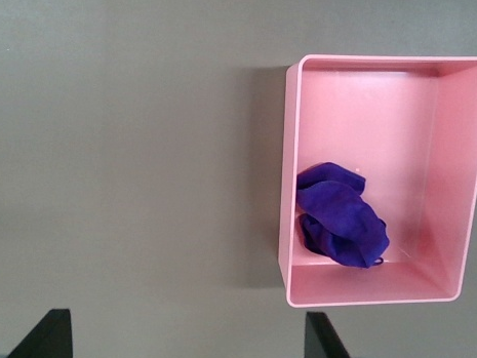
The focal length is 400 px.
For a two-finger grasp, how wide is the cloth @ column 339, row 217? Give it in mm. Around 105 millimetres across.
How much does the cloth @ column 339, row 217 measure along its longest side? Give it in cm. It measures roughly 14.8 centimetres.
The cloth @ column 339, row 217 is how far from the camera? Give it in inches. About 21.7 inches.
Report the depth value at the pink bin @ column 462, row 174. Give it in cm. The camera is 52.0 centimetres from the pink bin @ column 462, row 174.
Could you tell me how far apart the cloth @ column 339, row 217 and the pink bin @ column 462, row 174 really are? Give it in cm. Roughly 16.8 centimetres in a straight line.
